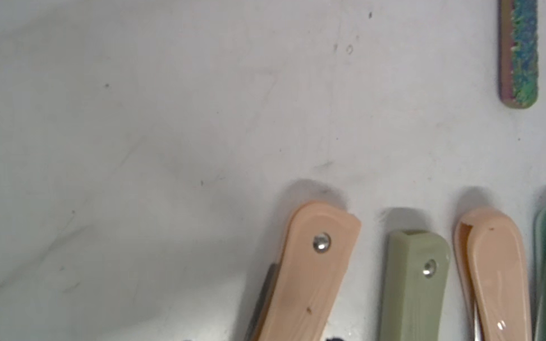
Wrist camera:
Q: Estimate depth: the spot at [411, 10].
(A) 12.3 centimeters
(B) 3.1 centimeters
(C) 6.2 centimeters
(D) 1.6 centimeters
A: A
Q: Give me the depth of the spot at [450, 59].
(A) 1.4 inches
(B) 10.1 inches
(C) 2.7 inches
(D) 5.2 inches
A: D
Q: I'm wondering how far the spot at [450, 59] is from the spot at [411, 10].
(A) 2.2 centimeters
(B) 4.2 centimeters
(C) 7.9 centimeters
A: A
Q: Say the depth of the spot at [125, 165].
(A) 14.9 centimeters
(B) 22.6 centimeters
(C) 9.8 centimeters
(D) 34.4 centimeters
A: C
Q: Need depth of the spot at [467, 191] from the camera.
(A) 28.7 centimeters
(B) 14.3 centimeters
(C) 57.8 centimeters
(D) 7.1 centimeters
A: B
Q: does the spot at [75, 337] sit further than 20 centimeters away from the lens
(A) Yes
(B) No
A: B
